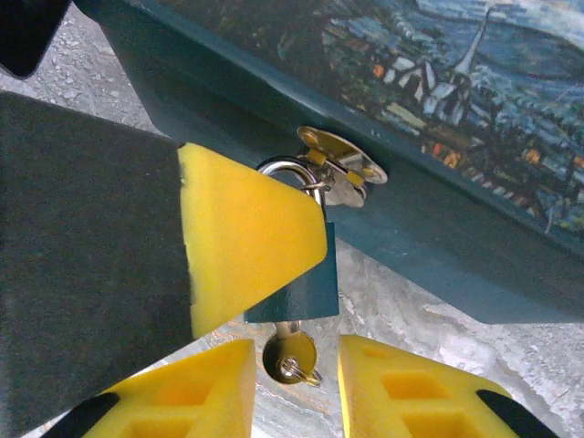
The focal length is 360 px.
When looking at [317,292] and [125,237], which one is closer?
[125,237]

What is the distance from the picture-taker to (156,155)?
6.6 cm

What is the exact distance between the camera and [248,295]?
0.229ft

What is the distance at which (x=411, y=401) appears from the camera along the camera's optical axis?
61mm

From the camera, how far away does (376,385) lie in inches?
2.61

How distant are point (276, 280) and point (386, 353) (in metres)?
0.03

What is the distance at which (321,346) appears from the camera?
16.0cm

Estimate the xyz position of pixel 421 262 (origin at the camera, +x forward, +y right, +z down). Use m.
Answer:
(0.129, 0.046, 0.016)

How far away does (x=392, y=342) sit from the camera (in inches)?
6.28

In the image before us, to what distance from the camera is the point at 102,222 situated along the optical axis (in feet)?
0.20

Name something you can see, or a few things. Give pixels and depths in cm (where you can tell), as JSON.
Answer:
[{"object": "hasp", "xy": [342, 165], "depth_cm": 9.3}, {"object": "key", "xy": [290, 355]}, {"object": "padlock", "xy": [306, 290], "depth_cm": 8.9}]

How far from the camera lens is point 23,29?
0.08m

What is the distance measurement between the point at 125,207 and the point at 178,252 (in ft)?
0.04

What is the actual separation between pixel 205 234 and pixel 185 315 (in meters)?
0.01

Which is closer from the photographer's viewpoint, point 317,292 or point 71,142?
point 71,142

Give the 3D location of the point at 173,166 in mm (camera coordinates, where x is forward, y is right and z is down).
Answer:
(66, -22, -10)

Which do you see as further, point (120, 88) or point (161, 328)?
point (120, 88)
